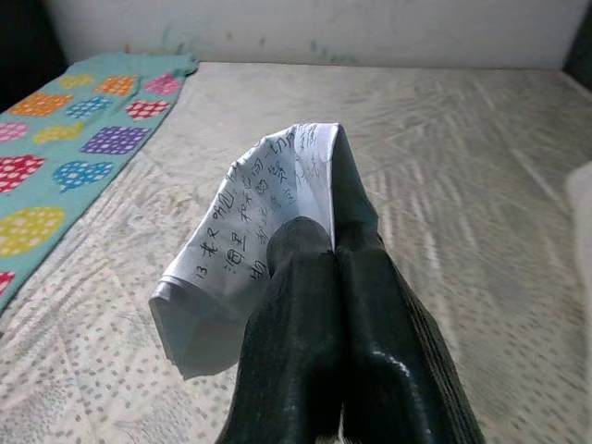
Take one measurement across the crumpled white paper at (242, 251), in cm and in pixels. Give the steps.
Actual span: about 7.1 cm
Edge pixels: (165, 349), (336, 135)
Span in the image = sqrt((336 - 165)^2 + (349 - 135)^2) = 274 px
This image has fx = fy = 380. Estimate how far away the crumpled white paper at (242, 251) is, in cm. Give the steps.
Distance = focal length * actual span / span in the image = 380 * 7.1 / 274 = 9.8 cm
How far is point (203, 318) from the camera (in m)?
0.091
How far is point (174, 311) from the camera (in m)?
0.085
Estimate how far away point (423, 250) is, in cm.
63.5
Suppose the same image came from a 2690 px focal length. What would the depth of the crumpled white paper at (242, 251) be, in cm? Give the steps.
Distance = focal length * actual span / span in the image = 2690 * 7.1 / 274 = 69.7 cm
